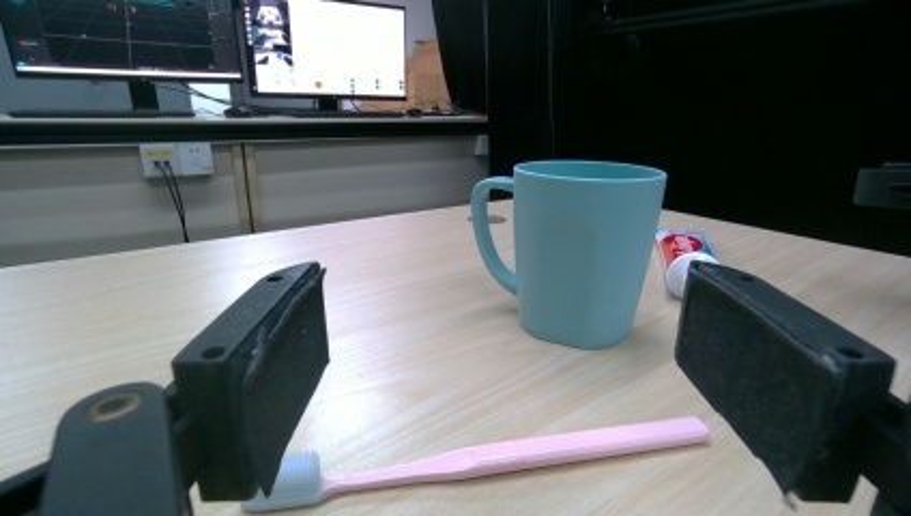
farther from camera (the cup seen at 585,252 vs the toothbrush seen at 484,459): the cup
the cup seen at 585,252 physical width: 11.1 centimetres
